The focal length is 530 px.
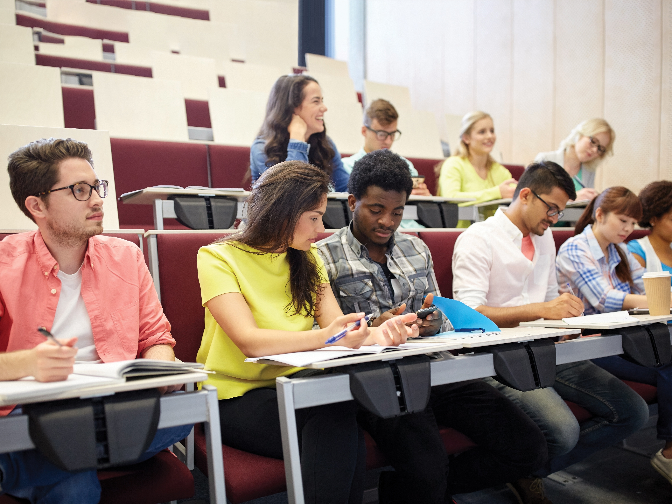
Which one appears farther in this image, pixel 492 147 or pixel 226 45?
pixel 226 45

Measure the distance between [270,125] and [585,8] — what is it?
6.81 ft

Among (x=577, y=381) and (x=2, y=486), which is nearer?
(x=2, y=486)

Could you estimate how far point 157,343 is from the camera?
3.20 feet

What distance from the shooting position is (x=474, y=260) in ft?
4.61

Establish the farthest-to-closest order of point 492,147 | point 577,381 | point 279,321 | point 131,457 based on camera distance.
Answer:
point 492,147 > point 577,381 > point 279,321 > point 131,457

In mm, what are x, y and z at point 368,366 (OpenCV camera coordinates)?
(47, 165, 766)

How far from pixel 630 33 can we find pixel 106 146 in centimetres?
253

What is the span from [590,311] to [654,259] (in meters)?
0.39

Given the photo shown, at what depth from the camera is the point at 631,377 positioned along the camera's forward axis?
144cm

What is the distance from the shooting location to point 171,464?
816 mm

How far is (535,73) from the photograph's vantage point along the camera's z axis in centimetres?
322

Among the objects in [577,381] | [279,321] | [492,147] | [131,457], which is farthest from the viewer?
[492,147]

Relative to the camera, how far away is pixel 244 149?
219 centimetres

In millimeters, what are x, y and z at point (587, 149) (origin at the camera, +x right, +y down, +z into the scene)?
(1134, -463, 2396)

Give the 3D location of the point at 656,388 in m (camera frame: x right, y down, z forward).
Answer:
(0.85, 0.36, 1.41)

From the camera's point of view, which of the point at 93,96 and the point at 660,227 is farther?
the point at 93,96

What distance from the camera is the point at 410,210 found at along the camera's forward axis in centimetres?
178

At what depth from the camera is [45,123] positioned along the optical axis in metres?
2.02

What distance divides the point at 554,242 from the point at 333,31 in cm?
382

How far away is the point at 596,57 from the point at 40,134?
106 inches

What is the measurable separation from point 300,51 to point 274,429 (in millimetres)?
4313

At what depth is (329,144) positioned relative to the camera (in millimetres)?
2022
